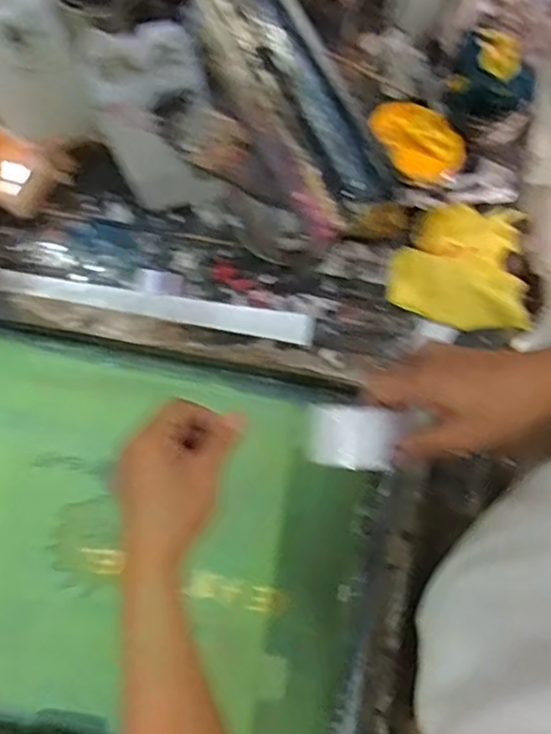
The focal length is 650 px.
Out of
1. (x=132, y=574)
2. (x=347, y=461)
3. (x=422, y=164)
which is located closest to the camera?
(x=132, y=574)

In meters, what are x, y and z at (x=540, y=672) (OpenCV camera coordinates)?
(0.119, 0.137, 0.284)

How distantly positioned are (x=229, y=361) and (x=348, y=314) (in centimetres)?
14.6

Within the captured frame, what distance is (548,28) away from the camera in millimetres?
1626

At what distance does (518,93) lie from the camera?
0.697m

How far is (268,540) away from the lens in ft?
2.185

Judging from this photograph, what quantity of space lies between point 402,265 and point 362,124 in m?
0.213

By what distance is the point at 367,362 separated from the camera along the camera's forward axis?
66.2 centimetres

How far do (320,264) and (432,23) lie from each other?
31.1cm

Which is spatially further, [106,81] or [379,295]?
[379,295]

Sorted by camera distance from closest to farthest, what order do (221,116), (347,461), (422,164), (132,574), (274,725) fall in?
1. (132,574)
2. (347,461)
3. (221,116)
4. (274,725)
5. (422,164)

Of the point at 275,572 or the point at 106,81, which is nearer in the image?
the point at 106,81

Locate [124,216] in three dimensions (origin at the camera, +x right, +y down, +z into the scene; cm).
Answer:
(-16.8, -16.7, 73.2)

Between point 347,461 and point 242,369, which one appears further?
point 242,369

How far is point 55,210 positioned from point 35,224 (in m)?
0.030

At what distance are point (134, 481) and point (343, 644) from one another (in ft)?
1.062

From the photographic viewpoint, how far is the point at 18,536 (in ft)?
2.184

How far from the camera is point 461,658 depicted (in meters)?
0.362

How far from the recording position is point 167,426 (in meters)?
0.483

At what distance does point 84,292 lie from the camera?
28.42 inches

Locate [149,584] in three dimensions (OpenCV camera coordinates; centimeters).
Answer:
(-8.0, 13.9, 41.1)

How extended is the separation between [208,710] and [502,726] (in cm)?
18.9

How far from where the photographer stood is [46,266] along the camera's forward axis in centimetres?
73.6
